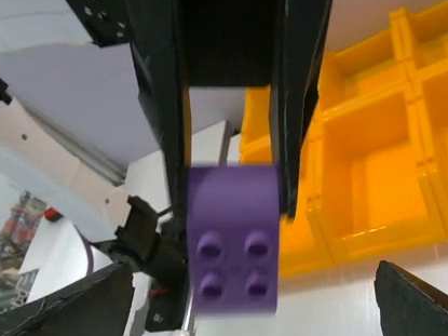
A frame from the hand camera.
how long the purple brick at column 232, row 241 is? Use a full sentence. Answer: A ruler laid along the purple brick at column 232, row 241 would read about 5.4cm.
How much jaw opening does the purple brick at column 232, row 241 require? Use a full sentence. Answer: The span of the purple brick at column 232, row 241 from edge to edge is 3.0cm.
